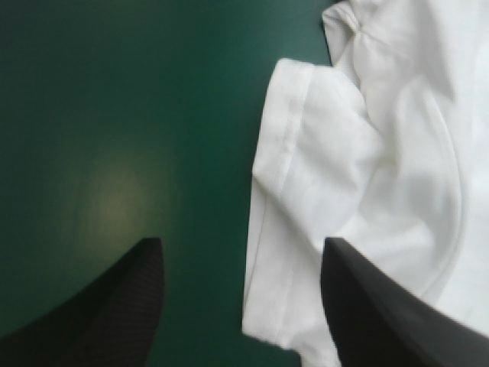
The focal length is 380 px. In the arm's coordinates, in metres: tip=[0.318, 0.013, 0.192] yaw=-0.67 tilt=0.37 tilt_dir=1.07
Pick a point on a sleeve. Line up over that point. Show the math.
Sleeve: pixel (286, 192)
Where the gripper would land: (256, 214)
Offset right in the image ≈ 0.019 m
Offset up in the image ≈ 0.013 m
Image right, in the arm's axes = (cos(yaw), sin(yaw)) = (cos(-0.67), sin(-0.67)) = (0.784, -0.621)
Image up, in the arm's axes = (-sin(yaw), cos(yaw)) = (0.621, 0.784)
Move = offset right × image right + offset up × image up = 0.019 × (0.784, -0.621) + 0.013 × (0.621, 0.784) = (0.023, -0.002) m
Target = tip + move = (0.318, 0.013) + (0.023, -0.002) = (0.341, 0.011) m
Length of the move = √(0.023² + (-0.002)²) = 0.023 m
Lined up to begin with (within 0.02 m)? 0.023 ≥ 0.02, so no
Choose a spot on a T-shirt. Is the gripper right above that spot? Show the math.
T-shirt: pixel (412, 154)
Where the gripper would land: (256, 214)
Offset right in the image ≈ 0.087 m
Offset up in the image ≈ 0.034 m
Image right, in the arm's axes = (cos(yaw), sin(yaw)) = (cos(-0.67), sin(-0.67)) = (0.784, -0.621)
Image up, in the arm's axes = (-sin(yaw), cos(yaw)) = (0.621, 0.784)
Move = offset right × image right + offset up × image up = 0.087 × (0.784, -0.621) + 0.034 × (0.621, 0.784) = (0.089, -0.027) m
Target = tip + move = (0.318, 0.013) + (0.089, -0.027) = (0.407, -0.014) m
Length of the move = √(0.089² + (-0.027)²) = 0.093 m
Lined up (within 0.02 m)? 0.093 ≥ 0.02, so no
